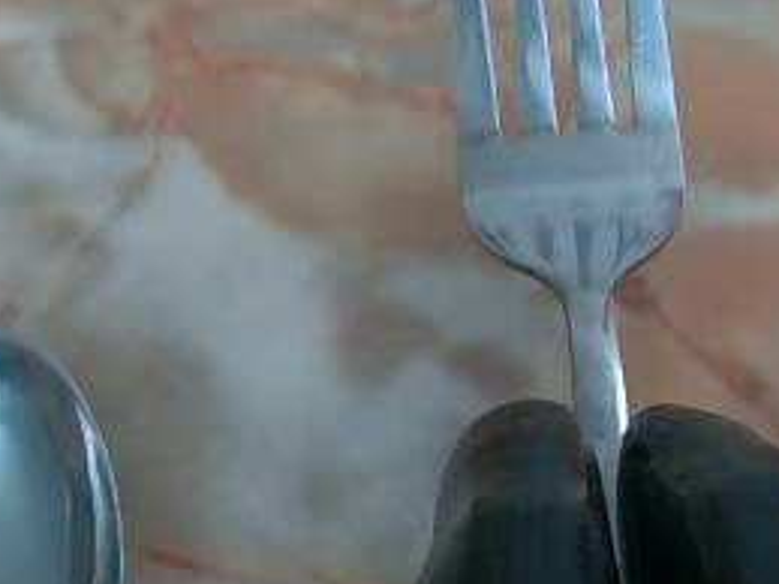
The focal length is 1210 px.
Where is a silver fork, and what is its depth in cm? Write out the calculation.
Pixel: (578, 203)
Opposite edges: (461, 188), (682, 161)
Apparent size = √((682 − 461)² + (188 − 161)²) = 223 px
Physical size ≈ 2.6 cm
Distance from the camera = focal length × physical size ÷ apparent size = 1210 × 2.6 ÷ 223 = 14.1 cm
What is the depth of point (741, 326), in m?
0.14
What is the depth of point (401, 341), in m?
0.15
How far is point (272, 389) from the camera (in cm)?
14.6
